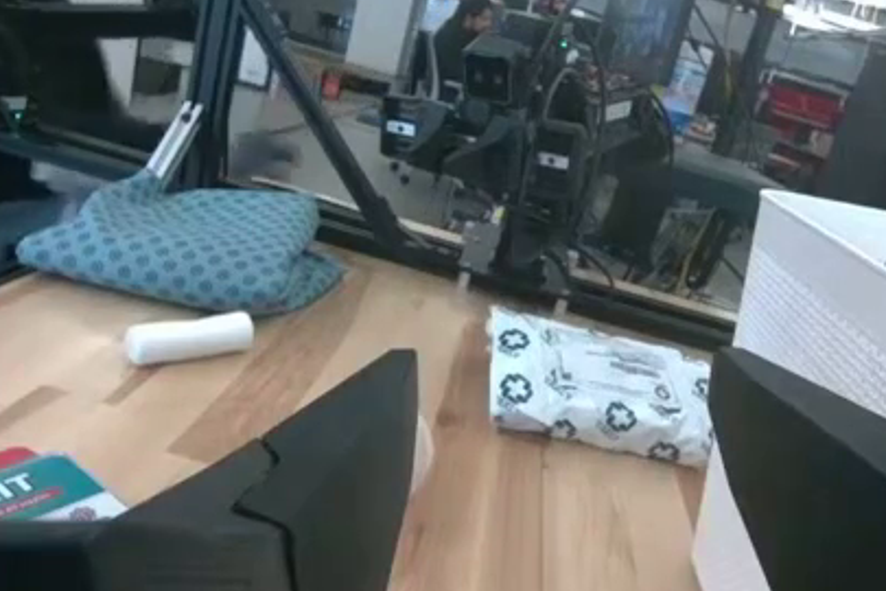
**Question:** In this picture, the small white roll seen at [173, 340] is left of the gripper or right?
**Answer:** Left

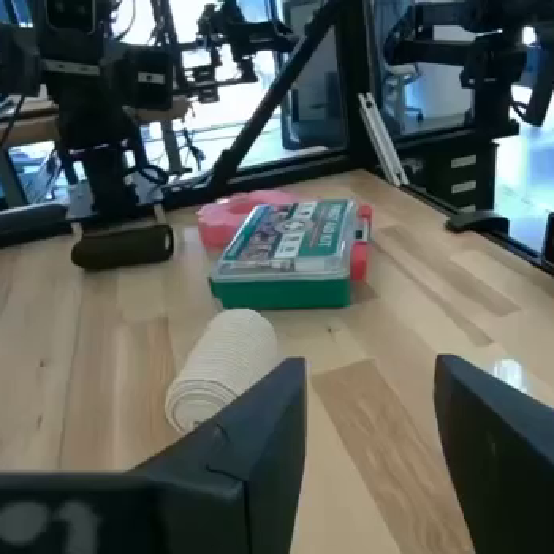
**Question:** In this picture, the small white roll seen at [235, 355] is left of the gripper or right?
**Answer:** Left

